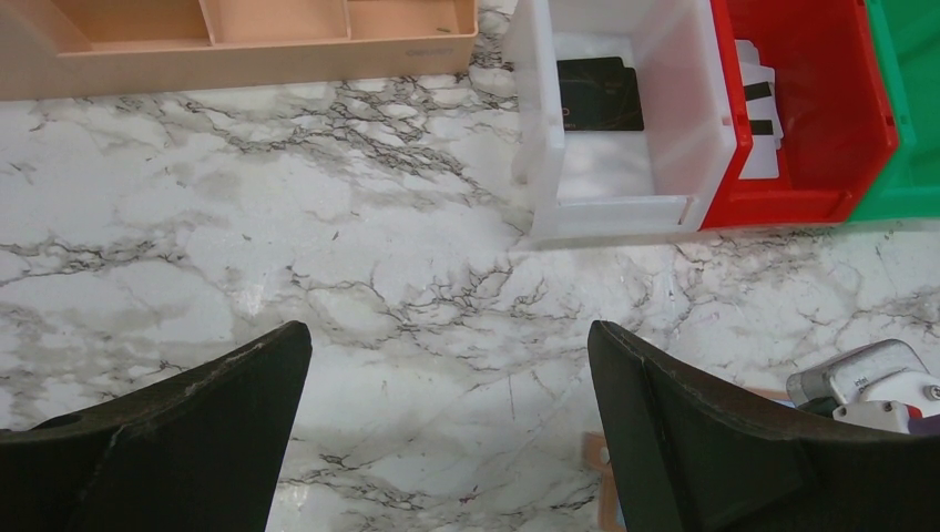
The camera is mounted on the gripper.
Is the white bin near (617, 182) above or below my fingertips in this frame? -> The white bin near (617, 182) appears above the fingertips in the frame.
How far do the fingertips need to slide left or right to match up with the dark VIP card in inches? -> Roughly 4.1 inches right for the dark VIP card.
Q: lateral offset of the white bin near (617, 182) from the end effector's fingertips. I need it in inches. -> 4.5 inches right to line up with the white bin.
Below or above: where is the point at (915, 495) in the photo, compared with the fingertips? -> In the photo, the point at (915, 495) is below the fingertips.
